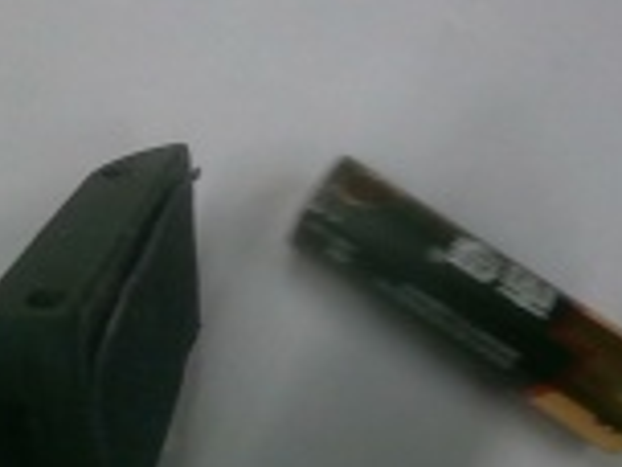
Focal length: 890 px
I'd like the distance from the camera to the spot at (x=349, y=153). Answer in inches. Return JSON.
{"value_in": 5.1}
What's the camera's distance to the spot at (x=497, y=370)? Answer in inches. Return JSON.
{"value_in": 4.4}
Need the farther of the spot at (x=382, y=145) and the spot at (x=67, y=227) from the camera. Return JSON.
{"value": "spot at (x=382, y=145)"}
